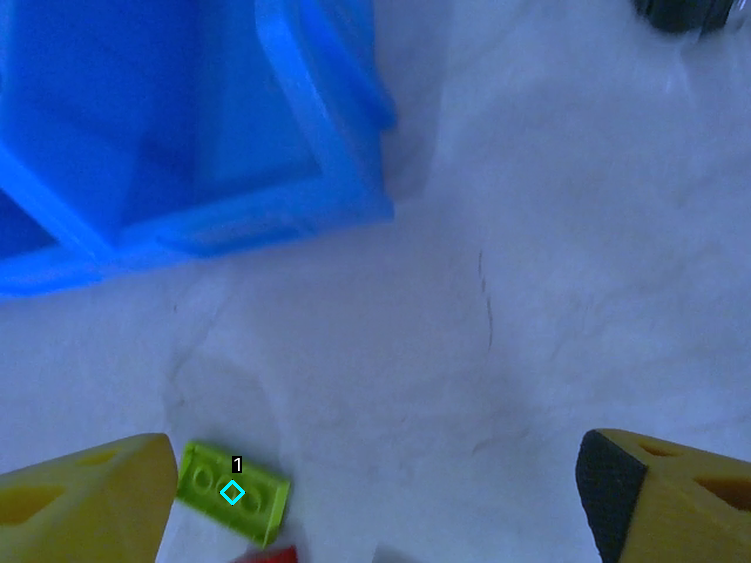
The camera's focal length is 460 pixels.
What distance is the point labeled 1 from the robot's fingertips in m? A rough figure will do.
0.18 meters
